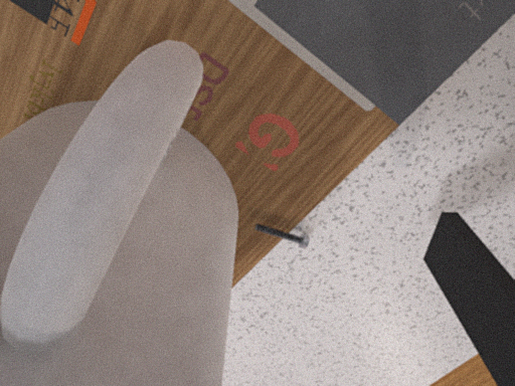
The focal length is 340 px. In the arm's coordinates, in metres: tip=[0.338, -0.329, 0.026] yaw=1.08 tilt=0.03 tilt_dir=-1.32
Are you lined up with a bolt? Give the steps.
Bolt: at (285, 235)
Spot straight below the gripper: (284, 206)
Error right in the picture ≈ 0.001 m
Error up in the picture ≈ -0.012 m
Picture right, in the arm's axes = (cos(yaw), sin(yaw)) = (cos(1.08), sin(1.08)) = (0.471, 0.882)
Picture up, in the arm's axes = (-sin(yaw), cos(yaw)) = (-0.882, 0.471)
Move = error right × picture right + error up × picture up = 0.001 × (0.471, 0.882) + (-0.012) × (-0.882, 0.471) = (0.011, -0.005) m
Goal = tip + move = (0.338, -0.329) + (0.011, -0.005) = (0.349, -0.334) m
Distance to move = √(0.011² + (-0.005)²) = 0.012 m
Lined up (within 0.02 m)? 0.012 < 0.02, so yes
